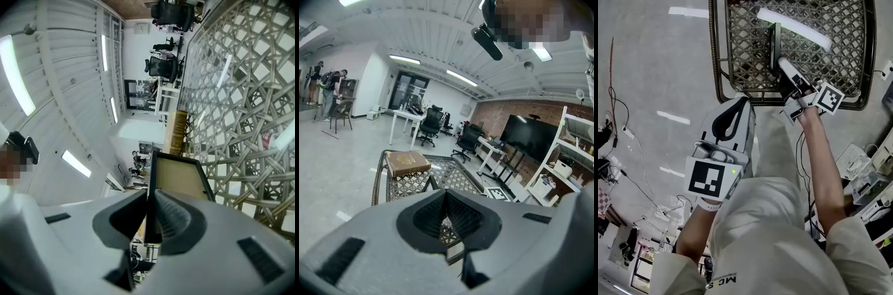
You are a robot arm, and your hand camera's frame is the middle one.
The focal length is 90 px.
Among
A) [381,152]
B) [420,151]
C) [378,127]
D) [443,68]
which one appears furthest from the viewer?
[443,68]

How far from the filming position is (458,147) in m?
3.367

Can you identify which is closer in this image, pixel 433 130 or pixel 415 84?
pixel 433 130

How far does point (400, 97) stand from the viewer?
4127mm

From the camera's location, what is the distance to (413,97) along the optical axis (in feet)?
13.984

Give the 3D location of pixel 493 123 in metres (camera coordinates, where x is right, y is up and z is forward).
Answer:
(1.781, 0.914, 3.052)

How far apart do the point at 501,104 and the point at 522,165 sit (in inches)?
94.43

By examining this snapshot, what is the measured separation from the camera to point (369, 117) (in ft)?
7.954

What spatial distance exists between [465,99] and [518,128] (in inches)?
151.25

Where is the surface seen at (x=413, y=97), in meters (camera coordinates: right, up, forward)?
(-1.802, 2.817, 4.251)

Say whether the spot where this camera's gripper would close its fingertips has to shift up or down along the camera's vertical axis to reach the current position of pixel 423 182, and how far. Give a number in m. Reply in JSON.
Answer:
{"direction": "down", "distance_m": 0.129}

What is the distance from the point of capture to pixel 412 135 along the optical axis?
8.550 ft

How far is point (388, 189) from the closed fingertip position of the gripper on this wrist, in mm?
326

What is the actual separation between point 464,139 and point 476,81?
2375 millimetres

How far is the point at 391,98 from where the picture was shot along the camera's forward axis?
4.037 metres

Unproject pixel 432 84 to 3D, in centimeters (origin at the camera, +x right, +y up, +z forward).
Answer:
(-75.8, 346.9, 410.1)

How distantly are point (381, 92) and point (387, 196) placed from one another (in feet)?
15.283

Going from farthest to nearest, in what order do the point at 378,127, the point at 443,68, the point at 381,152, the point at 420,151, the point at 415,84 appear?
the point at 415,84
the point at 443,68
the point at 378,127
the point at 420,151
the point at 381,152

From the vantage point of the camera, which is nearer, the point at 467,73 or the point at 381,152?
the point at 381,152

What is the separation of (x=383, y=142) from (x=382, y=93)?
325.5cm

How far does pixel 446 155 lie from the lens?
231.9cm

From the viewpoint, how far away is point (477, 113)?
4372 mm

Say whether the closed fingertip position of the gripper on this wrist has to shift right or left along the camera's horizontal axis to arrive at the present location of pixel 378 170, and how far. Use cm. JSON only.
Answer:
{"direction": "left", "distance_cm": 31.9}

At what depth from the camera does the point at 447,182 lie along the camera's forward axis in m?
0.484

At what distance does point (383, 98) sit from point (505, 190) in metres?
5.947

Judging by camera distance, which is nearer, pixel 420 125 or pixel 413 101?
pixel 420 125

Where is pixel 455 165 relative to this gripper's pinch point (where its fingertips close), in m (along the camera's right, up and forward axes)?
(0.074, -0.098, 0.597)
